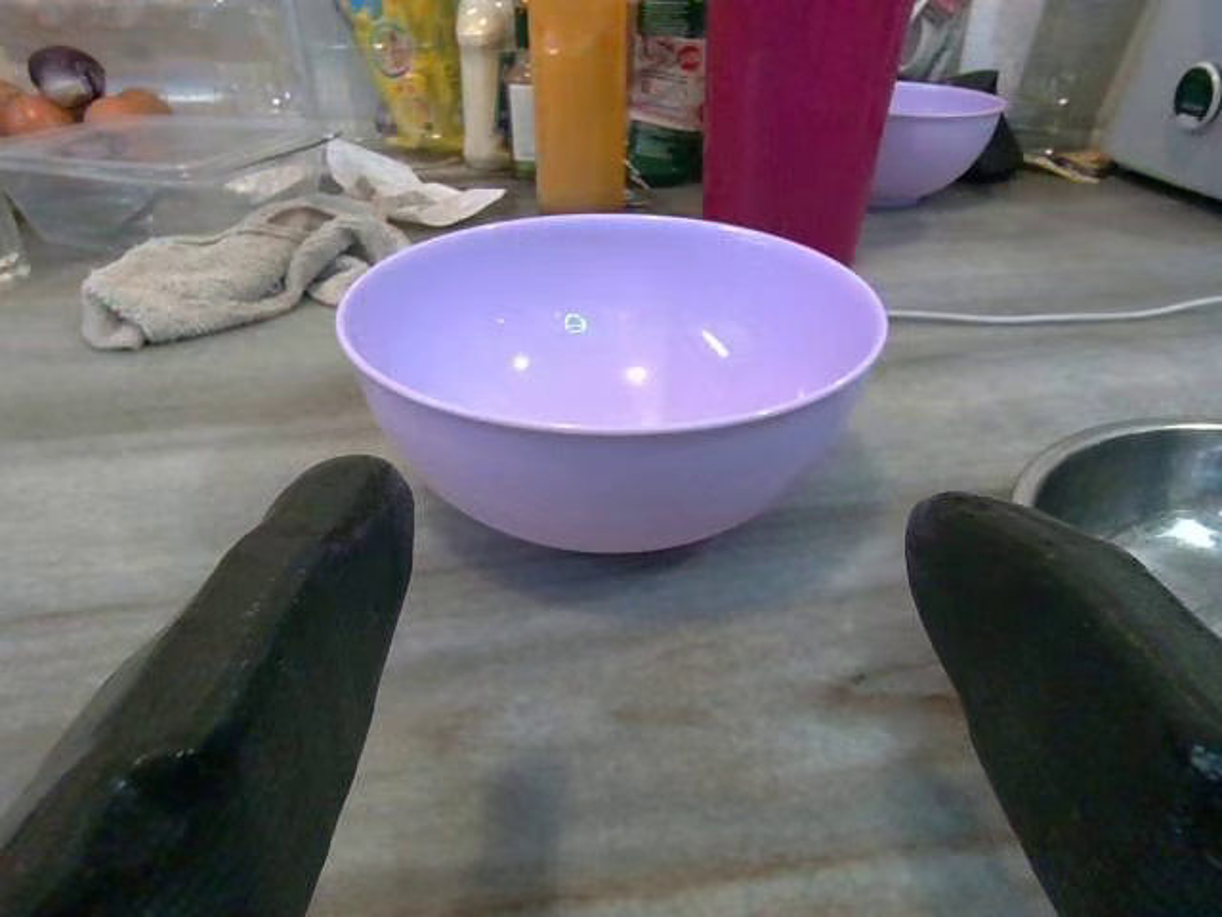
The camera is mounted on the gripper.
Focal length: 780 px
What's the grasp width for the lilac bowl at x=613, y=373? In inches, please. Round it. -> approximately 4 inches
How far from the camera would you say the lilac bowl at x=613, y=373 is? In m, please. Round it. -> approximately 0.25 metres
